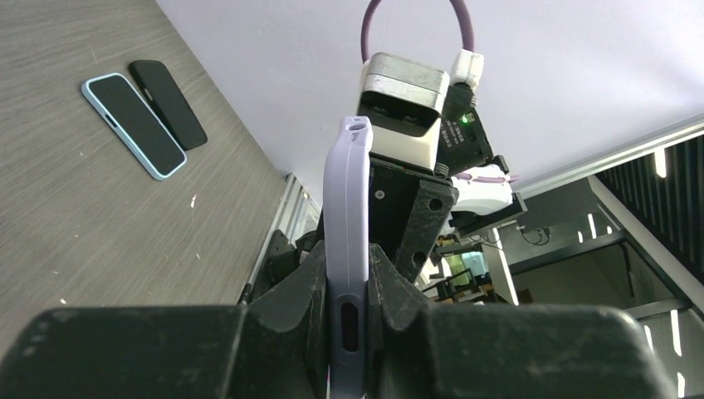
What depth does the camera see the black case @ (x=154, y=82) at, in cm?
56.0
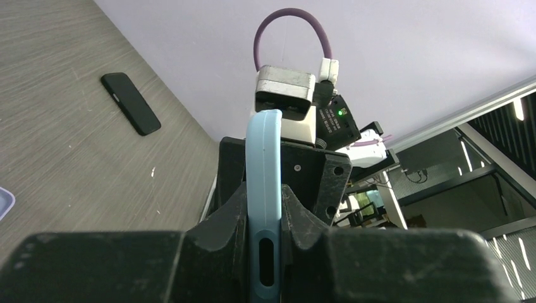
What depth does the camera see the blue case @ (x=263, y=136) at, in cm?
9.5
